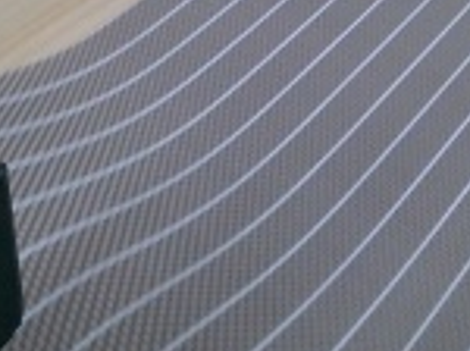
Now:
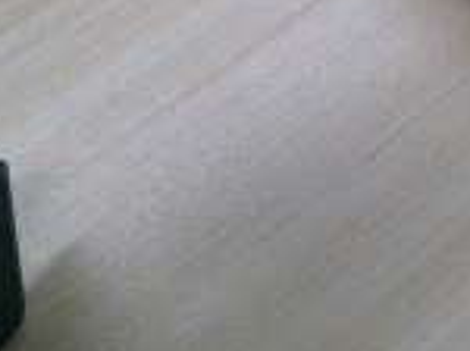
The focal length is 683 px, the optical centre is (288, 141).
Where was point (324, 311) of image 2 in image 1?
out of view
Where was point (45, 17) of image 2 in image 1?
out of view
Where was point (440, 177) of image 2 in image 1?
out of view
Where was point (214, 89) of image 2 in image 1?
out of view
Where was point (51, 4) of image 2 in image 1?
out of view
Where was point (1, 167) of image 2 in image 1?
on the gripper
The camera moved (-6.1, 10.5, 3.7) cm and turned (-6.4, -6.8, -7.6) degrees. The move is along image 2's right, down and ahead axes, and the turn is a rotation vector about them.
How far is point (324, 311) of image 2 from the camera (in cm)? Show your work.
In image 1: out of view, so can't triangulate
Depth ≈ 9.7 cm
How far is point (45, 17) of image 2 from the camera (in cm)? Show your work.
In image 1: out of view, so can't triangulate
Depth ≈ 12.0 cm
